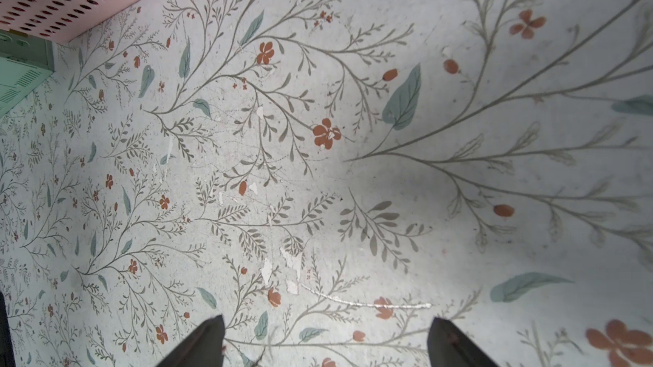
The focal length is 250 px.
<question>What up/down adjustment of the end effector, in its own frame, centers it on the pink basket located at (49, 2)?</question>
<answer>up: 135 mm</answer>
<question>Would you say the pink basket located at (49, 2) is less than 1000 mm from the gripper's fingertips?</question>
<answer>yes</answer>
